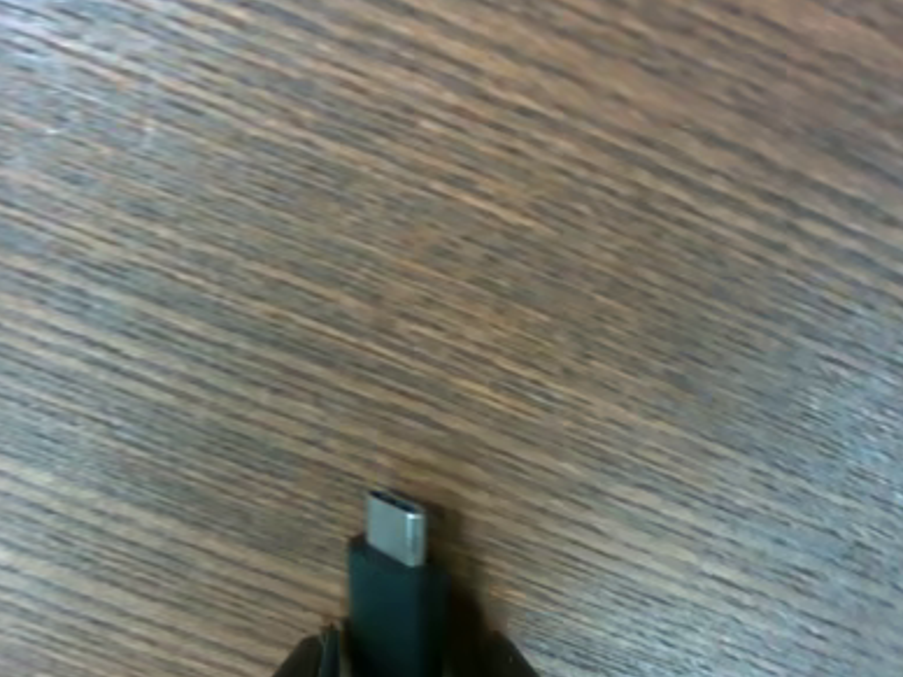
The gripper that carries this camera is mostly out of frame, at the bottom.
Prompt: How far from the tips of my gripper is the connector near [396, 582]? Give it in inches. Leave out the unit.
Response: 0.6

